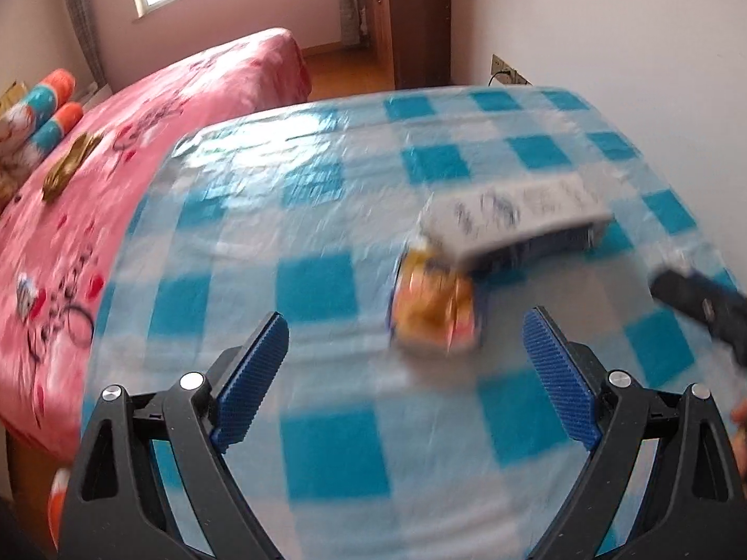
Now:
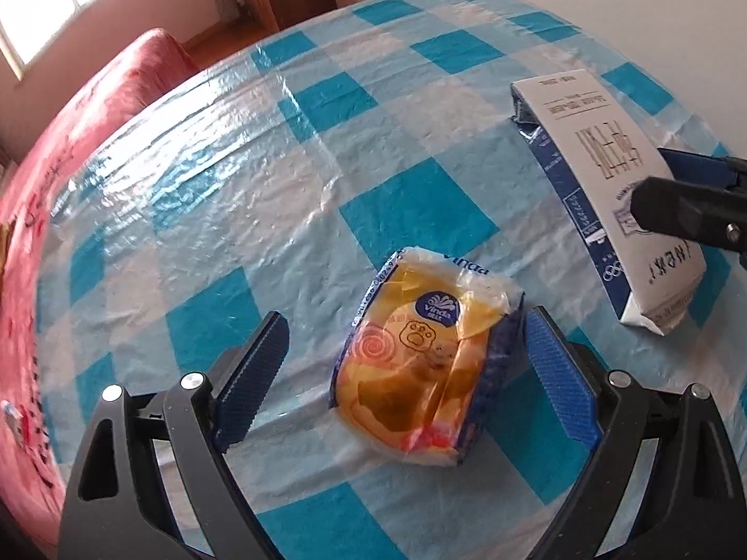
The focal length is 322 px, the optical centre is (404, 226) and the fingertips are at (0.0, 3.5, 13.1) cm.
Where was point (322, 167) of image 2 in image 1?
[424, 205]
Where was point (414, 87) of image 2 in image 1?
[500, 171]
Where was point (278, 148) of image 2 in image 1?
[395, 182]
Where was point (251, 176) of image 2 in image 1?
[371, 196]
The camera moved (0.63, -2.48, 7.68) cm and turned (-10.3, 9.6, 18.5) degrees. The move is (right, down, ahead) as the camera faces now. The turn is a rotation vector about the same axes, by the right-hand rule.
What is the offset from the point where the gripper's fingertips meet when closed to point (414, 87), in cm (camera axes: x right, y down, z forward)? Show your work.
Match in image 1: (500, 171)
Lens distortion: small
Without the rotation = (500, 171) rotated by (10.3, -9.6, -18.5) degrees = (416, 92)
Shift in y = 92 - 87 = 5 px, too small to triangulate
Estimated depth ≈ 20.3 cm
Right of the camera ≈ 0.6 cm
Down from the camera ≈ -9.3 cm
From the fingertips = (right, down, depth) - fingertips = (0.6, -9.3, 20.3) - (0.0, 3.5, 13.1) = (0.6, -12.8, 7.2) cm
Is that point where the fingertips would close? no
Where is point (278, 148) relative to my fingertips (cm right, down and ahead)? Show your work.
Match in image 1: (395, 182)
Lens distortion: too large to triangulate
Estimated depth ≈ 18.5 cm
Right of the camera ≈ -7.9 cm
Down from the camera ≈ -4.8 cm
From the fingertips = (right, down, depth) - fingertips = (-7.9, -4.8, 18.5) - (0.0, 3.5, 13.1) = (-7.9, -8.3, 5.4) cm
Is that point where the fingertips would close? no
